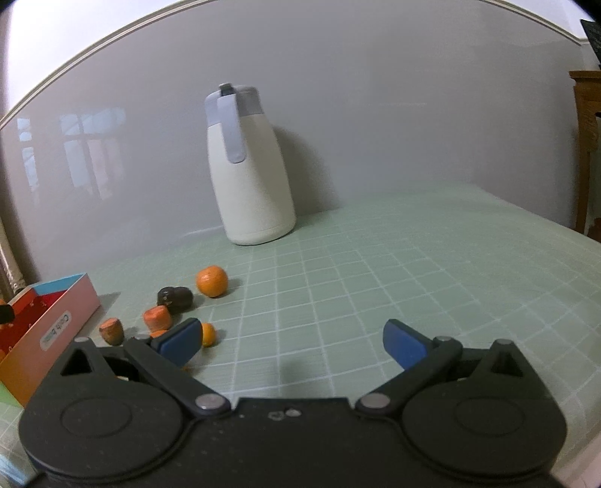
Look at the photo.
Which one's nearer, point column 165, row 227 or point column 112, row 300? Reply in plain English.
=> That would be point column 112, row 300.
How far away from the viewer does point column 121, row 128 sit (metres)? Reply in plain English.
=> That's 0.479 m.
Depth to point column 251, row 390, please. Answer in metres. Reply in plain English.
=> That's 0.184 m.
